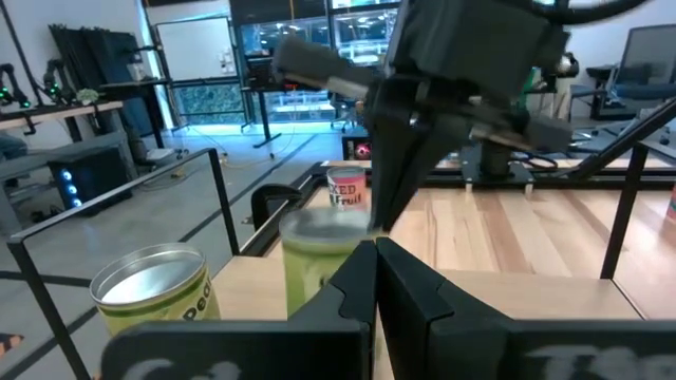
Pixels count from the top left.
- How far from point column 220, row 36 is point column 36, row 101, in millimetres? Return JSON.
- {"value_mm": 2174}
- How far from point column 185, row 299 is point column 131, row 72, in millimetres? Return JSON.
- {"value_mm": 4509}
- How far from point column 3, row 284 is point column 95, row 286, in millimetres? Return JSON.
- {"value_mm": 2576}
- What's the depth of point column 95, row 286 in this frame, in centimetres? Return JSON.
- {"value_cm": 20.8}
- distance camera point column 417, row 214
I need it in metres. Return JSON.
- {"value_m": 0.589}
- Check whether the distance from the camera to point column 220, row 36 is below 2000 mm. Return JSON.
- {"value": false}
